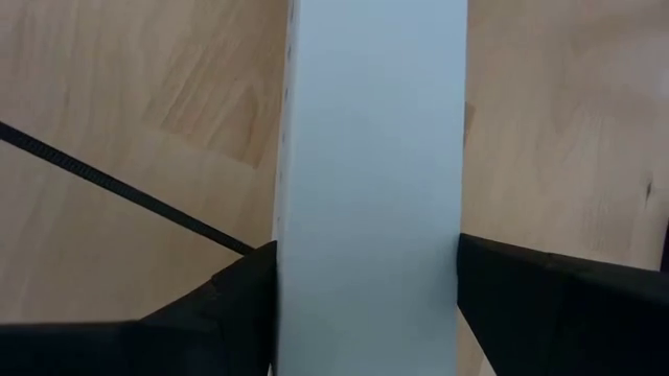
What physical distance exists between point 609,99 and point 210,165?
19.4cm

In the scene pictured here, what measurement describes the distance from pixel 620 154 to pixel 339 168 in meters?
0.166

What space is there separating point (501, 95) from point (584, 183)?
0.205ft

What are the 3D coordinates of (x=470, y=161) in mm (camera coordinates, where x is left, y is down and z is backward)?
(-57, -13, -144)

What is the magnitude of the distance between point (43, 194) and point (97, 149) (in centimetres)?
1.9

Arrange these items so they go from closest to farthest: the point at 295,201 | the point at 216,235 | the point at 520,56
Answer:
1. the point at 295,201
2. the point at 216,235
3. the point at 520,56

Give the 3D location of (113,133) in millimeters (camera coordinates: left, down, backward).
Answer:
(69, -18, -103)

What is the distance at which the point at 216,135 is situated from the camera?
0.372 ft

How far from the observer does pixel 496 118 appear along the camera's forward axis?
0.148m

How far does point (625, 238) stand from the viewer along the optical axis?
17.0 cm

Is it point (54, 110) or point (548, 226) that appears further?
point (548, 226)

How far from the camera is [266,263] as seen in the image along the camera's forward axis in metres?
0.083

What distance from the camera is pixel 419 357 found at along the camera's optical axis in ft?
0.301

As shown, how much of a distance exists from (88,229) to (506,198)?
157mm

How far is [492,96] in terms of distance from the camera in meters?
0.148

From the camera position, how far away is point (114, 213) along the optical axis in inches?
4.08

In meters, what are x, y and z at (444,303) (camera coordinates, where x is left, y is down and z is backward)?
(-0.030, 0.031, -0.094)

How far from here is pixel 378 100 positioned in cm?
9.3

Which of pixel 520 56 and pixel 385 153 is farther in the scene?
pixel 520 56

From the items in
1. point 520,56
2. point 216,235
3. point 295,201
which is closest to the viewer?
point 295,201

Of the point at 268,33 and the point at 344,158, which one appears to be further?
the point at 268,33

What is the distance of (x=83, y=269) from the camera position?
0.101 meters

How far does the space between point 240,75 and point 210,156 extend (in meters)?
0.029
